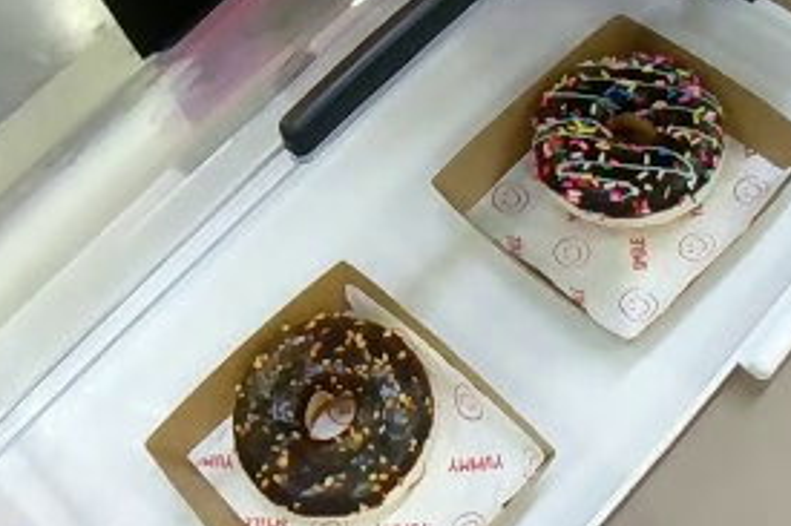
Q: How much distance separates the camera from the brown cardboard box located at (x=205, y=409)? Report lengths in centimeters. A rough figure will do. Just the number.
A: 48
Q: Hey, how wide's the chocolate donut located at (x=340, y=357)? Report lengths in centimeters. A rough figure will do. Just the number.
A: 9
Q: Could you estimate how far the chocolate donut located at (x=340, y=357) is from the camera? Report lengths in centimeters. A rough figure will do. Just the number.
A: 47
